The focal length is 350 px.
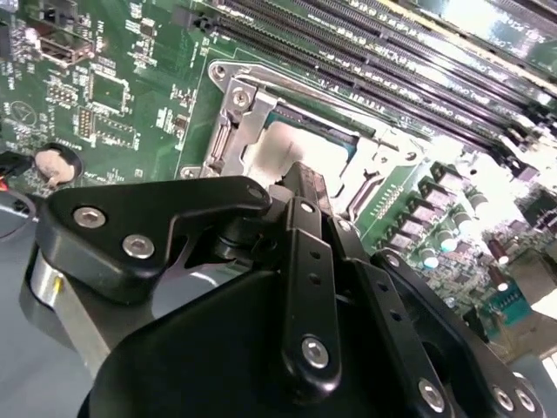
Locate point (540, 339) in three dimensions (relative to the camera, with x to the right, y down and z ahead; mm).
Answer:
(145, 73, 188)

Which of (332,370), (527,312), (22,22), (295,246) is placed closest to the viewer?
(332,370)

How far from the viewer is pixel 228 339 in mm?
65

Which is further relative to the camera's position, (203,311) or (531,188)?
(531,188)

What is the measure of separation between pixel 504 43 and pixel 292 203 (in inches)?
3.98

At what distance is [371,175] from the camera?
0.163 metres

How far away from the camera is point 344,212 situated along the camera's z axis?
17.8cm

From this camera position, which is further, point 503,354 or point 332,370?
point 503,354

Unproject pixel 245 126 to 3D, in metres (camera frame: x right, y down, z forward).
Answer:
(-0.014, -0.036, 0.153)

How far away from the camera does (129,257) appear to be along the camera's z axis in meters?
0.069

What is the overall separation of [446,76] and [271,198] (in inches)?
3.39

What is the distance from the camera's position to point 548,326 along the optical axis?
186 mm

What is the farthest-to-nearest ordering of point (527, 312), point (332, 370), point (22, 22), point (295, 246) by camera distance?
point (527, 312) > point (22, 22) > point (295, 246) > point (332, 370)

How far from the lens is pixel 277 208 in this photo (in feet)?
0.393

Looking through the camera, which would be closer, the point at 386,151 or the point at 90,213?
the point at 90,213

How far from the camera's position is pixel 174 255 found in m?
0.095

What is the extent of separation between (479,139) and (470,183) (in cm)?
2.5

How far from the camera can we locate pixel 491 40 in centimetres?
12.9

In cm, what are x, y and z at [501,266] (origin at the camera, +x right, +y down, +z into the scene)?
(12.9, 3.4, 19.6)

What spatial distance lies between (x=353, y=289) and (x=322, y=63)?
0.092 meters

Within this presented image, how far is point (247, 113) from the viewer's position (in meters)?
0.149

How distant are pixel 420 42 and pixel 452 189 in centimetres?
7.2

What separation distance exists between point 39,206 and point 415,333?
0.209 m
